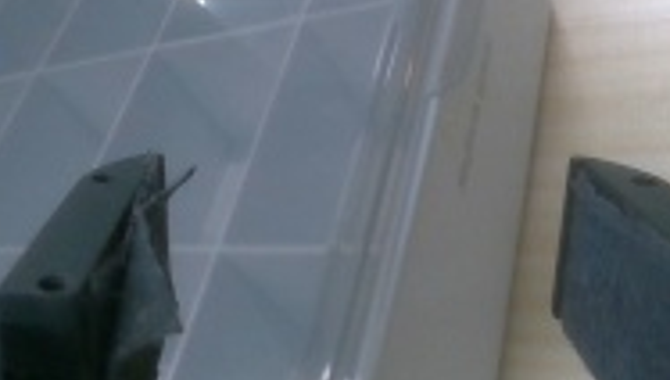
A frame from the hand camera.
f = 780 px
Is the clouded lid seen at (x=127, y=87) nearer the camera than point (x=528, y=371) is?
No.
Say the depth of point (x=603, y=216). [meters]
Approx. 0.087 m.
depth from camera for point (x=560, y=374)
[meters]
Approx. 0.203 m.
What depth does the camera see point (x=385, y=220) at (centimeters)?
Approx. 15.0 cm.
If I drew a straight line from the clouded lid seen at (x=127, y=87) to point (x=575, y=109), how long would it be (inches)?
Approx. 5.5 in.
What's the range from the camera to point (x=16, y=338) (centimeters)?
Approx. 6.6 cm.
